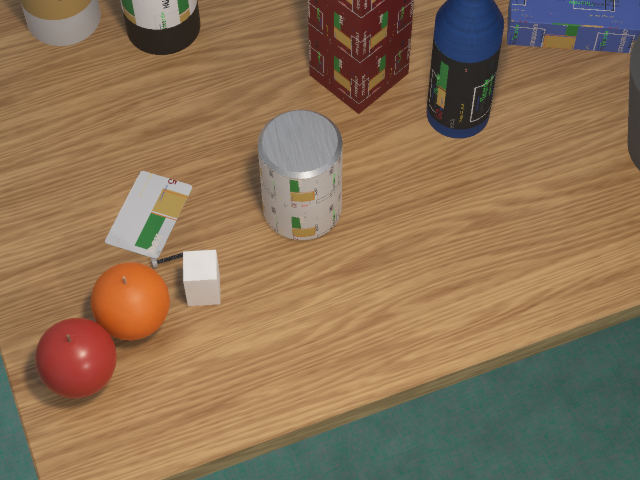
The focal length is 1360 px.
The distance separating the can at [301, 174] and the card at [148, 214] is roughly 0.18 metres.
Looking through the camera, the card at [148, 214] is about 1.27 metres away.
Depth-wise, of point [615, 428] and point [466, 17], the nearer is point [466, 17].
